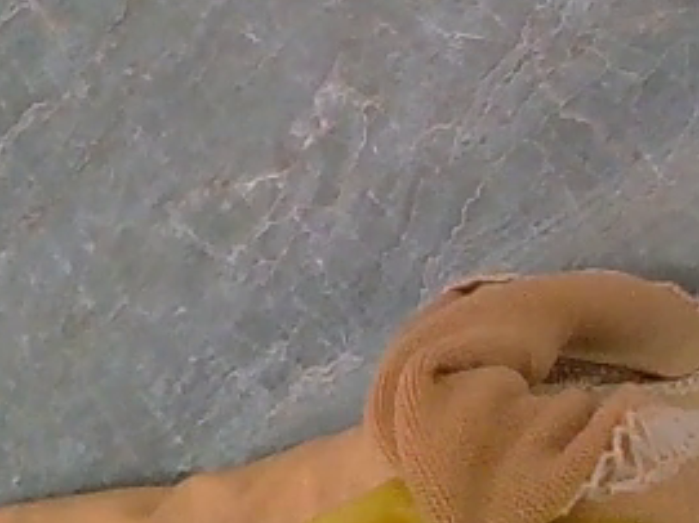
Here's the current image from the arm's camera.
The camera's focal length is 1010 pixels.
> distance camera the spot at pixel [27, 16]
38.1 centimetres.
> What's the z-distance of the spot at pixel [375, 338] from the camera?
31.5 centimetres.
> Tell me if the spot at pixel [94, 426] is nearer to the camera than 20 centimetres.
No.
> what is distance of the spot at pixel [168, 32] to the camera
35.0 centimetres.
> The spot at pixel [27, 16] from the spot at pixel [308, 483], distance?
20.0 centimetres.
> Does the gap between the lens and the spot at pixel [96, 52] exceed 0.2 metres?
Yes.
